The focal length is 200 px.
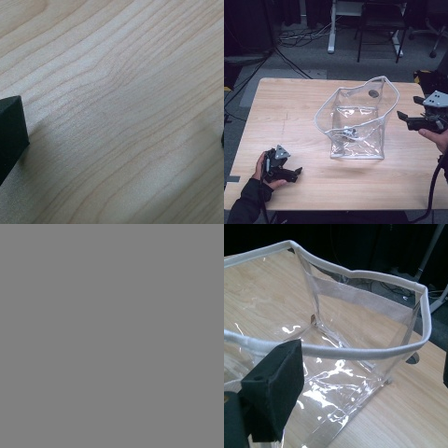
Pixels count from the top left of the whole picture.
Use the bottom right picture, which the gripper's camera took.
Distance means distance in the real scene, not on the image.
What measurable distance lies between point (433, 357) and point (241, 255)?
0.409 metres

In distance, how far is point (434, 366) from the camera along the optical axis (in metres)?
0.419

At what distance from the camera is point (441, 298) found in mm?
1771

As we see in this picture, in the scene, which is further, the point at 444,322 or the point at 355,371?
the point at 444,322

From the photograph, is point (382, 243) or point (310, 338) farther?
point (382, 243)

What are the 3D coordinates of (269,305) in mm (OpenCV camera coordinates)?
(-147, -68, 468)

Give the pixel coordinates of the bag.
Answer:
(314, 359)

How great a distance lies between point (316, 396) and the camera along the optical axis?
1.100 ft

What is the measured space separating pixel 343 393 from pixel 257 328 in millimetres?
215

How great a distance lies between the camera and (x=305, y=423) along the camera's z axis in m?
0.303

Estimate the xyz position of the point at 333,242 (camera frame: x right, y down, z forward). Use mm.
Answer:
(-15, -749, 1624)

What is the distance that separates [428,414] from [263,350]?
322mm

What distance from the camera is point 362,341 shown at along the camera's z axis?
438 mm

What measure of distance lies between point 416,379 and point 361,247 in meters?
1.404

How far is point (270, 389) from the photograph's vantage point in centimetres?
6.6

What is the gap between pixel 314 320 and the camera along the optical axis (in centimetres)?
41.0

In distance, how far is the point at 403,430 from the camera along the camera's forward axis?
31.4 cm

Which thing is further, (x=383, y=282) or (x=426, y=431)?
(x=426, y=431)
